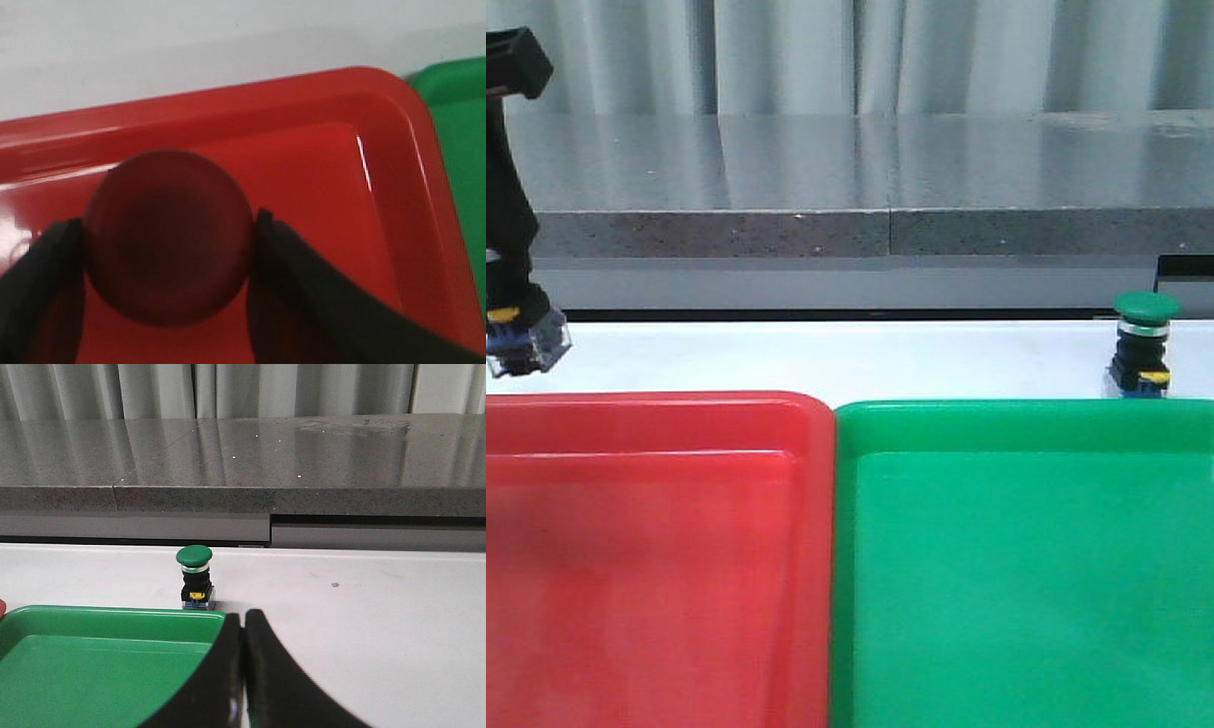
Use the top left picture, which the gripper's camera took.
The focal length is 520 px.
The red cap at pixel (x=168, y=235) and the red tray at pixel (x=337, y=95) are 17.9 centimetres apart.
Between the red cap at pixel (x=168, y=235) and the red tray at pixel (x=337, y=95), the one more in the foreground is the red cap.
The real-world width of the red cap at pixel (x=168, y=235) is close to 3.7 centimetres.
